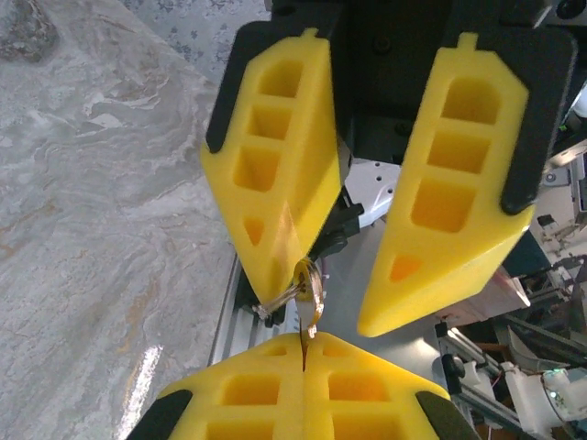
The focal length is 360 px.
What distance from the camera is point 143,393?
296 millimetres

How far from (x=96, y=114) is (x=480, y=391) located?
2.689 ft

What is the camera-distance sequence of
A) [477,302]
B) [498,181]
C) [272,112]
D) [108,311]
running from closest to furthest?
[498,181]
[272,112]
[108,311]
[477,302]

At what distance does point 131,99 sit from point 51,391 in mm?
330

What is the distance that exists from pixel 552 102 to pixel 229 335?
36.8 centimetres

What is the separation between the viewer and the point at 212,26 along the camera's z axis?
564 mm

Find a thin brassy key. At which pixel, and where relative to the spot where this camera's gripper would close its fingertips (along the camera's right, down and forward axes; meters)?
[304, 346], offset (0.001, -0.006, -0.011)

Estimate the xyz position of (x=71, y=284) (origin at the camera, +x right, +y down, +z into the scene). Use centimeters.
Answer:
(-18.2, 5.3, 29.5)

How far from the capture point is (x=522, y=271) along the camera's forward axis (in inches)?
27.46

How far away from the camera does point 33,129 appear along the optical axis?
33.1 centimetres

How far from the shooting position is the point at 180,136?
47.4 centimetres

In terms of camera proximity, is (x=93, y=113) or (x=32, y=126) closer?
(x=32, y=126)

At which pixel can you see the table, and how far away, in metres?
(93,229), 0.331 metres

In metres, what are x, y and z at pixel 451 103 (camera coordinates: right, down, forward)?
(0.037, -0.027, 0.082)

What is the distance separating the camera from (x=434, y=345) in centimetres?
71.6

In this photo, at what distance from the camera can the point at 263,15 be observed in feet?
1.821

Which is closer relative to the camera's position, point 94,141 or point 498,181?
point 498,181

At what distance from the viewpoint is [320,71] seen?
3.52 inches

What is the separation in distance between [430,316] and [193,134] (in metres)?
0.602
